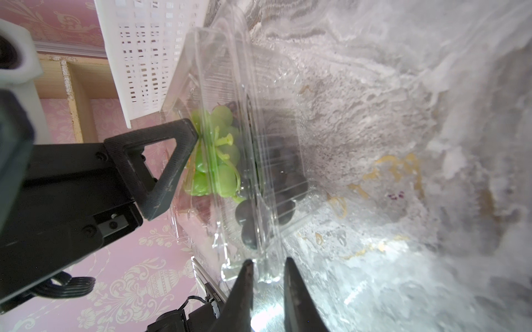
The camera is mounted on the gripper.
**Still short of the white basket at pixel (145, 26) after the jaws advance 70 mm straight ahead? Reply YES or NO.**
YES

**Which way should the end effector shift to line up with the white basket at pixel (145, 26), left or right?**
left

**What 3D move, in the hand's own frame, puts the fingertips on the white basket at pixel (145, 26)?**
left by 126 mm; up by 119 mm; forward by 164 mm

